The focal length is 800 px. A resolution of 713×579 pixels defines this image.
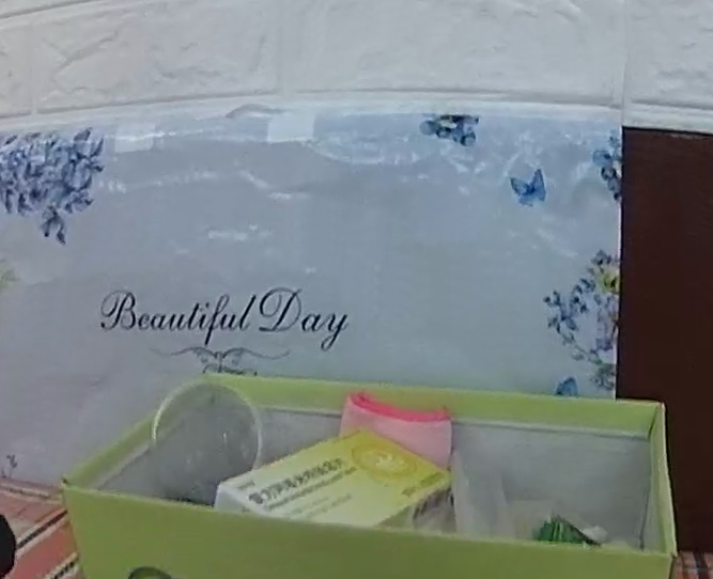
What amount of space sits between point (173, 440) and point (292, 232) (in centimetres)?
13.8

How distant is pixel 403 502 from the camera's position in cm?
37.7

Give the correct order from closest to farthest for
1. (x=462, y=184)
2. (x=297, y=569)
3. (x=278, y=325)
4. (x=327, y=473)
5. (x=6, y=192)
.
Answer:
(x=297, y=569)
(x=327, y=473)
(x=462, y=184)
(x=278, y=325)
(x=6, y=192)

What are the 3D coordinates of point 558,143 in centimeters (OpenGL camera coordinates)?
(10.5, 7.9, -40.9)

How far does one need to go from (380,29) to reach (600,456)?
275mm

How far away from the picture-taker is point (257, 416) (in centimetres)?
48.4

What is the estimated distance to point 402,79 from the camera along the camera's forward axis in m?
0.450

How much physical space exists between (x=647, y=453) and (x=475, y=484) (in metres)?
0.099

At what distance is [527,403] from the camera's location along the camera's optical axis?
42.7 cm

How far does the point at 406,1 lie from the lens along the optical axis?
1.444 ft

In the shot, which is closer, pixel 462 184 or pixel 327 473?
pixel 327 473

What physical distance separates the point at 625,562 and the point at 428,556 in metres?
0.076

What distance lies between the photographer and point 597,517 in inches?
16.77

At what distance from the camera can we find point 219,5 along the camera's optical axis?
0.473m

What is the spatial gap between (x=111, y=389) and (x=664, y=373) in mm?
354

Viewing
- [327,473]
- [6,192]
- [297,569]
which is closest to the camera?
[297,569]

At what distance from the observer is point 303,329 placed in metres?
0.468

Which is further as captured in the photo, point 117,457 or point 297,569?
point 117,457

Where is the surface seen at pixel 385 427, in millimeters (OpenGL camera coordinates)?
(16, -77, -441)

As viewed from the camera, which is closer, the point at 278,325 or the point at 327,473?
the point at 327,473

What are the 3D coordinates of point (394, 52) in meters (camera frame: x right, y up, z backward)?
(0.020, 0.138, -0.448)

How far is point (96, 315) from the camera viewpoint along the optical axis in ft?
1.678

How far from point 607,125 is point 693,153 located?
4.8cm
